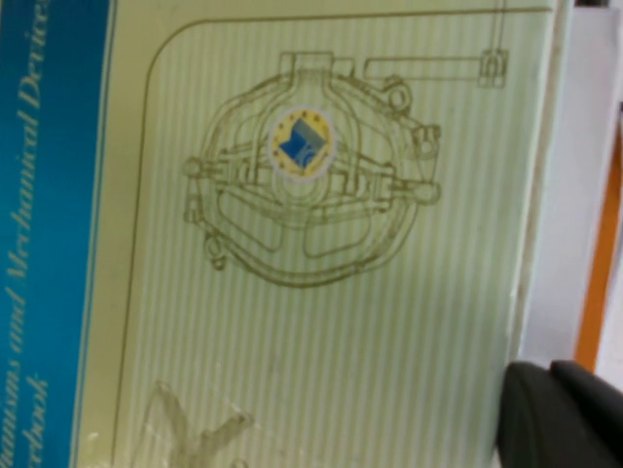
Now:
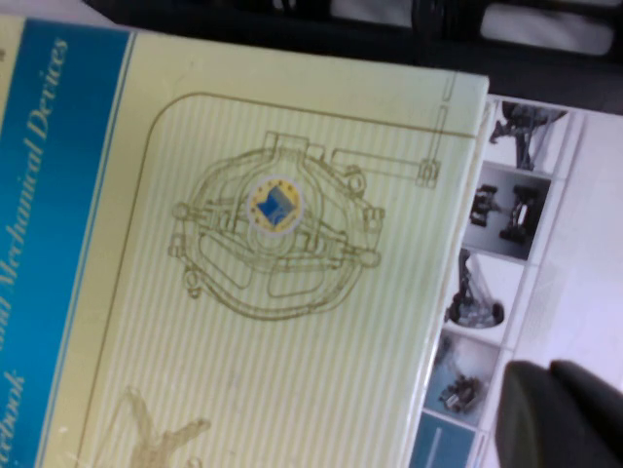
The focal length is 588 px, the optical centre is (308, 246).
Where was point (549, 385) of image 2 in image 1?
on the gripper
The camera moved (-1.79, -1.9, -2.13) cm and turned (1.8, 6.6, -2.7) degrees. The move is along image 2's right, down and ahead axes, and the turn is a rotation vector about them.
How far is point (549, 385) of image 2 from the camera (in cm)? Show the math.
Same point in image 1: it moves with the camera, so can't triangulate
Depth by eye ~ 10.2 cm
